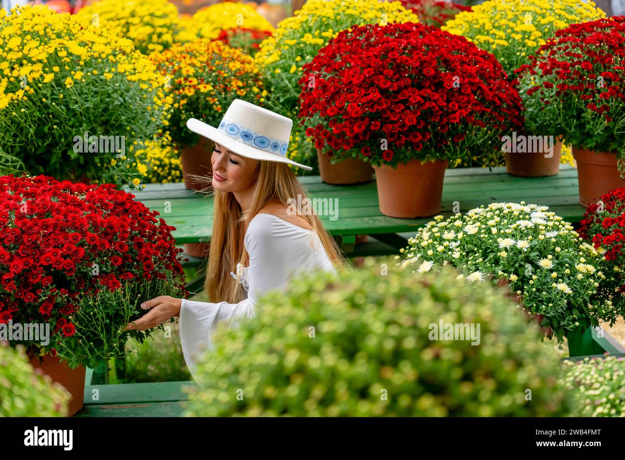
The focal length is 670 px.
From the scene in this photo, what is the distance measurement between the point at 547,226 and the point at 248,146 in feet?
4.24

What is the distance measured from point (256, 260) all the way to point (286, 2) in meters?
10.2

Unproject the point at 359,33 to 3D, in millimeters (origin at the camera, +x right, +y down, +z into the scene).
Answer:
(254, -1053, 3584)

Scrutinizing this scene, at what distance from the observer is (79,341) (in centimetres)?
234

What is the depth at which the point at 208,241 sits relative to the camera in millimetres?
3455

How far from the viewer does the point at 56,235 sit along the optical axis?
2357 millimetres

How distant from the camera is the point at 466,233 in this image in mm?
2816

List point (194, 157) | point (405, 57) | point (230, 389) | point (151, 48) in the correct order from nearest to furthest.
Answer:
point (230, 389)
point (405, 57)
point (194, 157)
point (151, 48)

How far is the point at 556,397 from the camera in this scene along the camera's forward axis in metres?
1.26

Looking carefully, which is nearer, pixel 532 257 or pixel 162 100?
pixel 532 257

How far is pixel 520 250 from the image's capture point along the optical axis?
8.84ft

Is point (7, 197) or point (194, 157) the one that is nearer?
point (7, 197)

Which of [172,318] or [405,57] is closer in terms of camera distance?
[172,318]

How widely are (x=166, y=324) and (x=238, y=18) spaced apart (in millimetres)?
3239

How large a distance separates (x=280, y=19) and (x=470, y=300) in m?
10.7

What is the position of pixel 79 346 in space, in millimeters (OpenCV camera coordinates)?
(-826, 412, 2369)

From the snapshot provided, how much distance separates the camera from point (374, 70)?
3.26m

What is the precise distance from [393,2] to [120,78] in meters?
2.02

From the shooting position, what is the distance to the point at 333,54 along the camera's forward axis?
11.7 ft

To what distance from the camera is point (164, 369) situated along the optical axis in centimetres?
459

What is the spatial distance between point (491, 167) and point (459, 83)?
0.82 metres

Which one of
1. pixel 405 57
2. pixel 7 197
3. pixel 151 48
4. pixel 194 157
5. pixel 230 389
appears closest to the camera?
pixel 230 389

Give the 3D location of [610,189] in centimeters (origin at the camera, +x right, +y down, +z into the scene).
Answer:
(156, -21, 351)
